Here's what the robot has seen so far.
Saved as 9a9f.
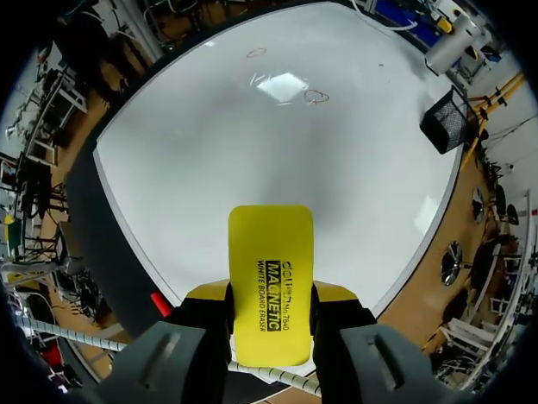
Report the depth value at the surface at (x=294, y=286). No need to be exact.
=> 9 cm
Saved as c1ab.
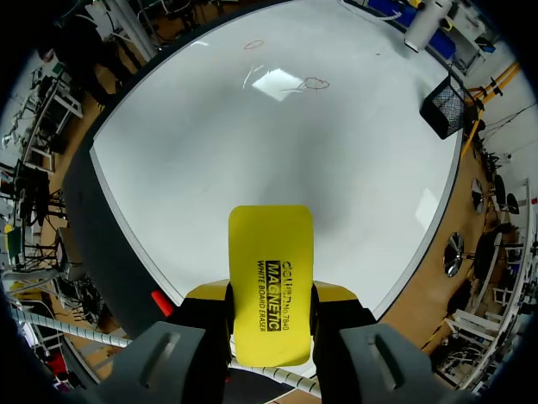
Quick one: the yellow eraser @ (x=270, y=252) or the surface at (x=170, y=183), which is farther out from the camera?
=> the surface at (x=170, y=183)
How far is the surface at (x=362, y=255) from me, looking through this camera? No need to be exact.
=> 19 cm
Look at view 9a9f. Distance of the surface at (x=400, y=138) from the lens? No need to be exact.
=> 22 cm
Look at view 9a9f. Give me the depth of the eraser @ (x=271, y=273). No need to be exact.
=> 9 cm
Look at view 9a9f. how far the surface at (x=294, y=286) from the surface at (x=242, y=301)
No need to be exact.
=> 3 cm
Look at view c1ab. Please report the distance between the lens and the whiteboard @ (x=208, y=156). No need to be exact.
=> 21 cm
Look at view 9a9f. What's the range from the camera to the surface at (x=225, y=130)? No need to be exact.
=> 23 cm
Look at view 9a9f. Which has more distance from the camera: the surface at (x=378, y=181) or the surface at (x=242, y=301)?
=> the surface at (x=378, y=181)
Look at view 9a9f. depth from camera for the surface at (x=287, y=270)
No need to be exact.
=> 10 cm
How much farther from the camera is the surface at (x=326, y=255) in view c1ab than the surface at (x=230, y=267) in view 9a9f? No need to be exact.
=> 9 cm
